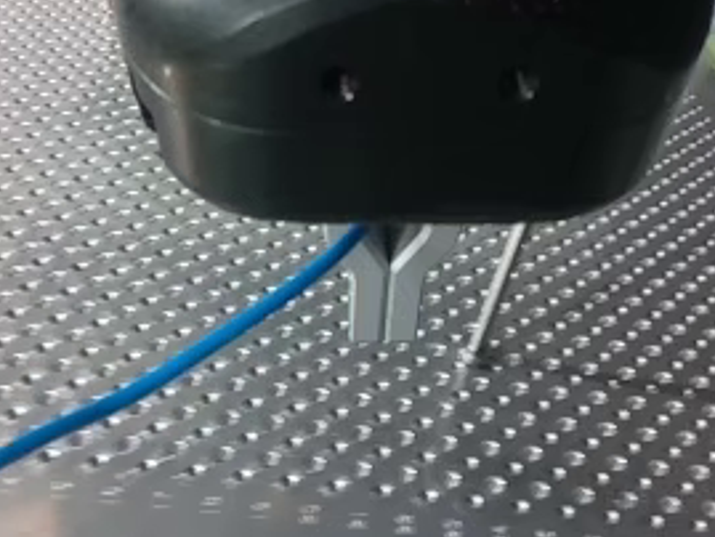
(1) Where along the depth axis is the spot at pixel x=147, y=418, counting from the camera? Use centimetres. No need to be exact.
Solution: 35 cm.
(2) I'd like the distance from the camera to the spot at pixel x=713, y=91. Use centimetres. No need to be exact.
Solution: 73 cm.
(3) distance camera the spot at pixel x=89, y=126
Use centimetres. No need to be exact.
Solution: 53 cm.
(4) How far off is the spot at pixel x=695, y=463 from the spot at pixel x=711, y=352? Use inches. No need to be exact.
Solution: 3 in.
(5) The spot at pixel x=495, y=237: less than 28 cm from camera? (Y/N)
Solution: N.
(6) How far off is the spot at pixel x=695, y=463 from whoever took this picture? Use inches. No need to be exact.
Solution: 15 in.
